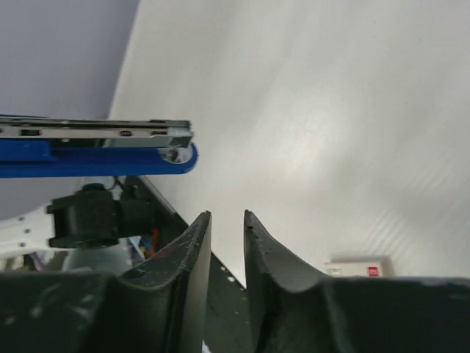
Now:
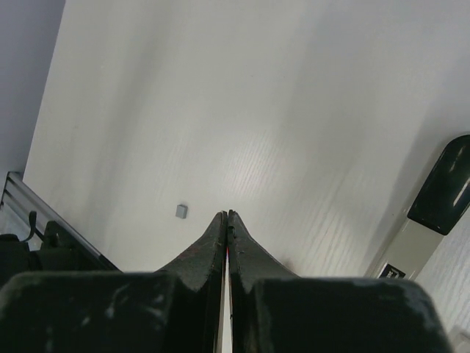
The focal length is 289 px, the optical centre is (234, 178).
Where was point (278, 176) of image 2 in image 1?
[390, 162]
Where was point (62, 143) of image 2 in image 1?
[145, 96]
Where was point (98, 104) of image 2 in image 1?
[184, 59]
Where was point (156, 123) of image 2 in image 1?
[246, 85]
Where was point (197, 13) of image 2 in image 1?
out of view
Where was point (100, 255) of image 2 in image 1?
[175, 213]
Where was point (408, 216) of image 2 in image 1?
out of view
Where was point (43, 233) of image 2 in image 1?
[124, 183]
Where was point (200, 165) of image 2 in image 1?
[293, 137]
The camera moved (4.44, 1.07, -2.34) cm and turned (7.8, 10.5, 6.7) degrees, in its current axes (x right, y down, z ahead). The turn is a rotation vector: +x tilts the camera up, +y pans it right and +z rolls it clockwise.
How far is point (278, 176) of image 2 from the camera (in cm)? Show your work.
In image 1: (390, 162)
Lens distortion: small
Without the rotation = (390, 162) rotated by (-7.8, -10.5, -6.7) degrees = (327, 187)
Disparity in x = 327 - 278 = 49 px
Pixels from centre = 327 - 234 = 93 px
Depth = (focal length * move right - pixels from centre * move ahead) / disparity = (289 * 4.44 - 93 * (-2.34)) / 49 = (1283.16 - (-217.62)) / 49 = 1500.78 / 49 = 30.6 cm
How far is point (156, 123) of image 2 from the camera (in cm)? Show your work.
In image 1: (246, 85)
Lens distortion: small
Without the rotation = (246, 85) rotated by (-7.8, -10.5, -6.7) degrees = (185, 128)
Disparity in x = 185 - 156 = 29 px
Pixels from centre = 185 - 234 = -49 px
Depth = (focal length * move right - pixels from centre * move ahead) / disparity = (289 * 4.44 - (-49) * (-2.34)) / 29 = (1283.16 - 114.66) / 29 = 1168.5 / 29 = 40.3 cm
